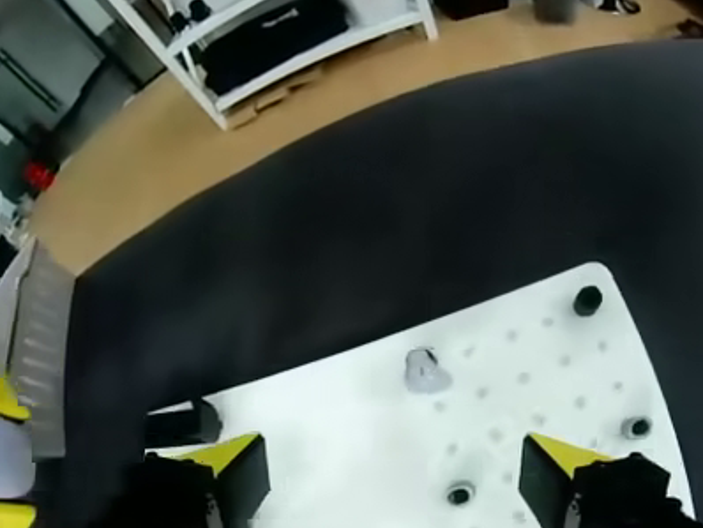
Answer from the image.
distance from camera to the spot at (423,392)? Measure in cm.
I'd say 15.9 cm.
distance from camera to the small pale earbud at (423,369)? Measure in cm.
I'd say 15.5 cm.
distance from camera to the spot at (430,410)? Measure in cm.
I'd say 15.4 cm.
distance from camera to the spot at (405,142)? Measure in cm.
I'd say 24.3 cm.
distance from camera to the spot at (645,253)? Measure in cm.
I'd say 14.9 cm.
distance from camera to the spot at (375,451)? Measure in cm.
I'd say 15.5 cm.
